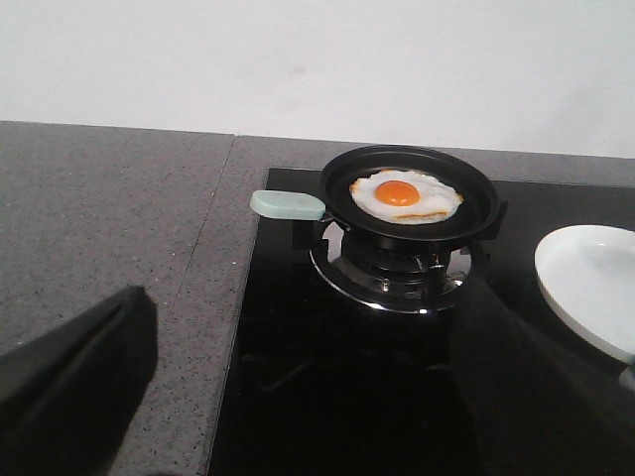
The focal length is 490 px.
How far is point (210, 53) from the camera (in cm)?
65.3
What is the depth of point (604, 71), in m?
0.67
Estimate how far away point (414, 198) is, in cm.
45.6
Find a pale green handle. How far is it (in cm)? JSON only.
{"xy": [272, 203], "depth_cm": 36.6}
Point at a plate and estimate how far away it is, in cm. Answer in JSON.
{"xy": [585, 262], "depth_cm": 50.3}
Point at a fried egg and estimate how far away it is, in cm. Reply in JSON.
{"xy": [404, 197], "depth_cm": 45.5}
